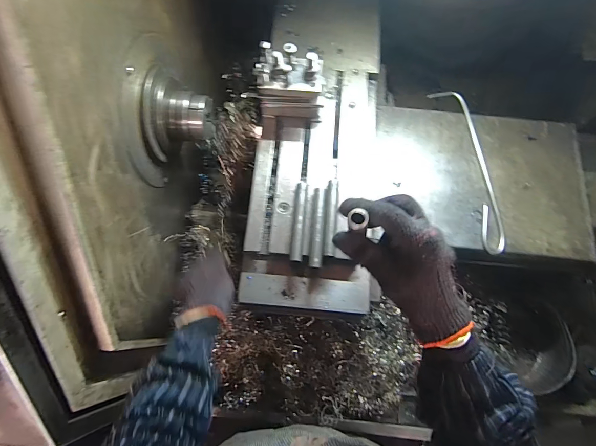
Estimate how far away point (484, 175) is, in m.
0.643
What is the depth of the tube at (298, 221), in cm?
52.7
